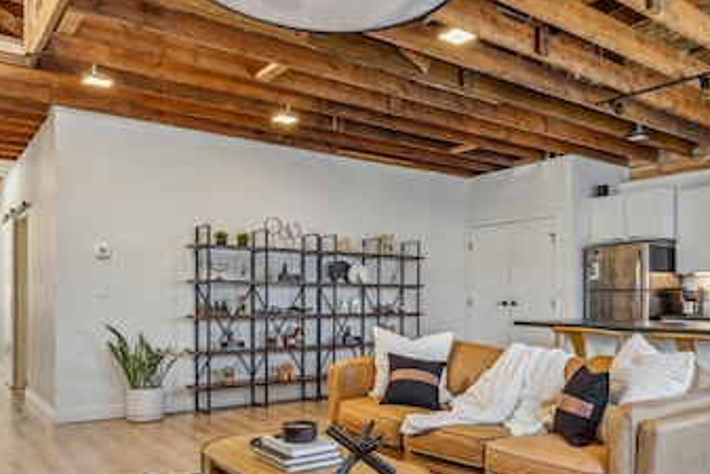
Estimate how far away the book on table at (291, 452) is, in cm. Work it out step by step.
Opposite edges: (252, 453), (342, 457)
Physical span ~ 35.7 cm
Span in the image = sqrt((342 - 252)**2 + (457 - 453)**2) = 90 px
Focal length ~ 650 px
Distance = focal length * physical span / span in the image = 650 * 35.7 / 90 = 257.8 cm
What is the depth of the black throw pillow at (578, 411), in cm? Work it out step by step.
Opposite edges: (593, 371), (569, 444)
Physical span ~ 36.0 cm
Span in the image = sqrt((593 - 569)**2 + (444 - 371)**2) = 77 px
Distance = focal length * physical span / span in the image = 650 * 36.0 / 77 = 303.9 cm
